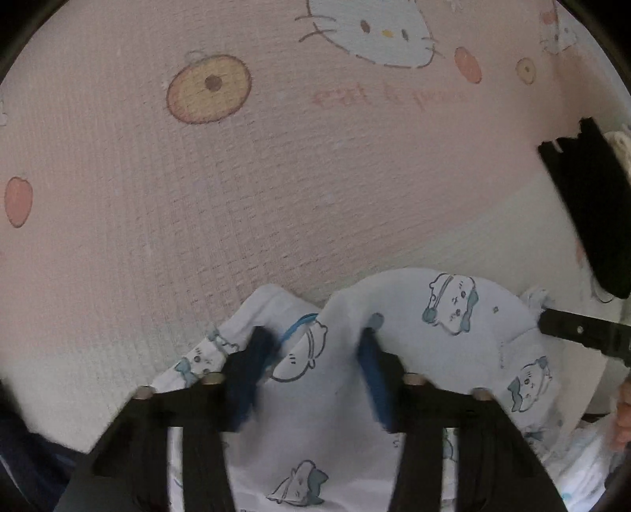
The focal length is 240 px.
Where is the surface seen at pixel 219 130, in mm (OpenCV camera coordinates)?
(-67, -97, 143)

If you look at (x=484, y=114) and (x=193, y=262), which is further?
(x=484, y=114)

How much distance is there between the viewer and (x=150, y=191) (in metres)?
0.133

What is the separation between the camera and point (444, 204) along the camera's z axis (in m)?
0.175

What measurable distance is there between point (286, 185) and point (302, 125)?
0.052 m

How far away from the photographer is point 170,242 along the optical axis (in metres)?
0.134

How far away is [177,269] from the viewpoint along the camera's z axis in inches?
5.22

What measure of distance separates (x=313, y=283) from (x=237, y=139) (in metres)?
0.111

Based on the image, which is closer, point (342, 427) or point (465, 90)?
point (342, 427)

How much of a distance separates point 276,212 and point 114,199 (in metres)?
0.123

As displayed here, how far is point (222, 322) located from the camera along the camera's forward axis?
0.434 feet

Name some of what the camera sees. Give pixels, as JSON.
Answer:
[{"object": "garment", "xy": [394, 315]}]

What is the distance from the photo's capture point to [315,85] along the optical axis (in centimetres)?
16.1

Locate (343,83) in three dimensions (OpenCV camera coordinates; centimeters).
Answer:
(2.6, -16.1, 16.8)

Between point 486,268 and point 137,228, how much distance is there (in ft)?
0.911

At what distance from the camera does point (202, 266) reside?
136mm

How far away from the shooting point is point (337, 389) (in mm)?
104

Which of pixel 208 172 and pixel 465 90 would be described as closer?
pixel 208 172
